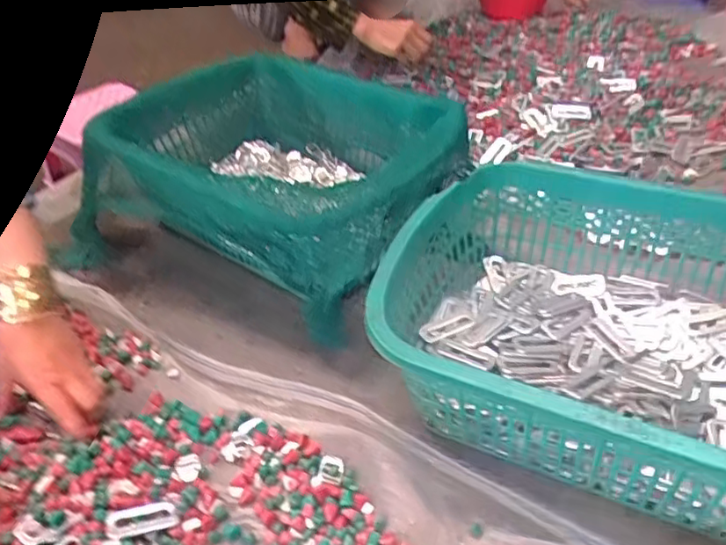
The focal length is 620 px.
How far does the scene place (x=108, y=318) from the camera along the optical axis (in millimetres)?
738

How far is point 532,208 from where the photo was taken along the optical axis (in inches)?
30.18

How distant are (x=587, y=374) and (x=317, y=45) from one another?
2.690 ft

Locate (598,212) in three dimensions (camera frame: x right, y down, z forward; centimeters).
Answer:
(26.7, -6.8, 70.6)

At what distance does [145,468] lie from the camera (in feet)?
1.956

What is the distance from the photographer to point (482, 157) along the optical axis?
3.302 feet

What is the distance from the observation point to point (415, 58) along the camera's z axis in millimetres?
1060

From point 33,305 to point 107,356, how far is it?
11.5 centimetres

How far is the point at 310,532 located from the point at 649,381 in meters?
0.355

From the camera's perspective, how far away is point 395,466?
59.0 cm

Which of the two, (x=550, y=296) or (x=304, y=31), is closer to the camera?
(x=550, y=296)

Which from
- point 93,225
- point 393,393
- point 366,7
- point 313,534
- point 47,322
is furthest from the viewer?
point 366,7

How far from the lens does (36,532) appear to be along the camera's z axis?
51.1 centimetres

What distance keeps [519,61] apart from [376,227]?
628mm

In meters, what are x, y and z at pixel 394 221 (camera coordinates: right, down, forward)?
(0.037, -0.059, 0.731)

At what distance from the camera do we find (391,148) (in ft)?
2.836

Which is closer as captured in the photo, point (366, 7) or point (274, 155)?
point (274, 155)

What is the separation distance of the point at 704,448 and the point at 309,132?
0.694 m

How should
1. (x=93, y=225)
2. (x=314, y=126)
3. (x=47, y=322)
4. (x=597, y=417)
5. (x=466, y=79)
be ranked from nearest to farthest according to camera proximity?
(x=597, y=417) < (x=47, y=322) < (x=93, y=225) < (x=314, y=126) < (x=466, y=79)

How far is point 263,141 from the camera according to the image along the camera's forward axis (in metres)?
0.952

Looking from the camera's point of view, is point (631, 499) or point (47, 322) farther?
point (47, 322)

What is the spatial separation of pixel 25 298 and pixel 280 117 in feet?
1.553

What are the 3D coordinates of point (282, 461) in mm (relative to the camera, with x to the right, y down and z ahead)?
(-78, 182, 602)
